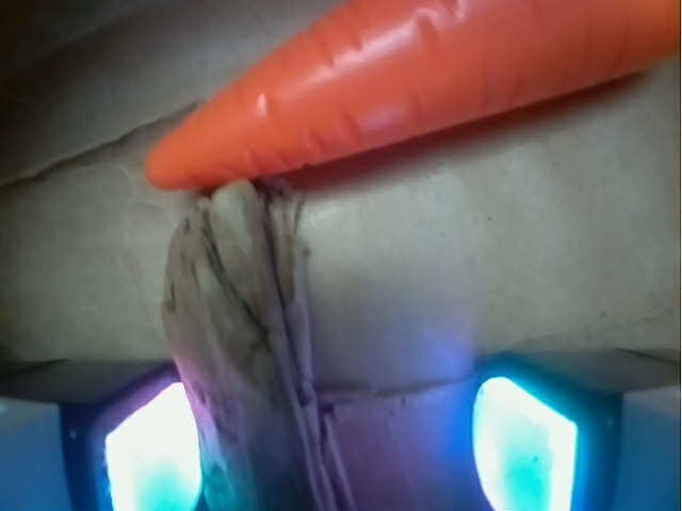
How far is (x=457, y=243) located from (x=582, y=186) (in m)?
0.027

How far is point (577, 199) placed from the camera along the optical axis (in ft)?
0.211

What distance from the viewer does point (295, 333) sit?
0.064 meters

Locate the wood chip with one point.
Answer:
[240,341]

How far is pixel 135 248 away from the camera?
0.069 metres

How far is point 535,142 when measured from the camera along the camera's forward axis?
66mm

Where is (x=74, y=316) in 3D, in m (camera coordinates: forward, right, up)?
(0.070, -0.052, -0.012)

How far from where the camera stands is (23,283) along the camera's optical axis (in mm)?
71

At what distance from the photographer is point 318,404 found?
0.214 ft

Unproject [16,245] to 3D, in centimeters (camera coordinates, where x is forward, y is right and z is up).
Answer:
(7.1, -6.7, 0.3)

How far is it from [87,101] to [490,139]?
0.268ft

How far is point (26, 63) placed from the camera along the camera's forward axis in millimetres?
66

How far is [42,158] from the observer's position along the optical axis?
7.0 cm

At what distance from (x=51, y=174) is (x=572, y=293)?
0.107 metres

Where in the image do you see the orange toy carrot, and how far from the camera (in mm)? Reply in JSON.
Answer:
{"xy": [426, 75], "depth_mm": 49}

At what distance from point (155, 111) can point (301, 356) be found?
0.185ft
